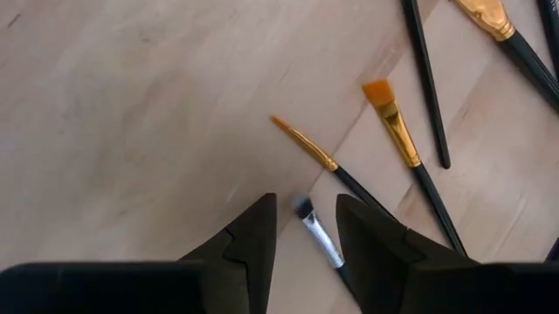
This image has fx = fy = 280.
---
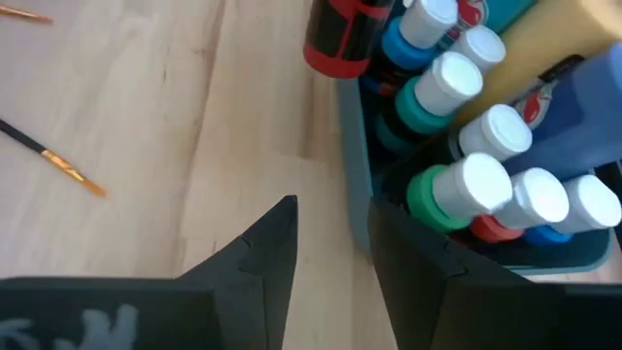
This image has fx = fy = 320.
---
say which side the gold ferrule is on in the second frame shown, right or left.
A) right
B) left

B

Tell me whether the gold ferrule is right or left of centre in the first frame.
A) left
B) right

B

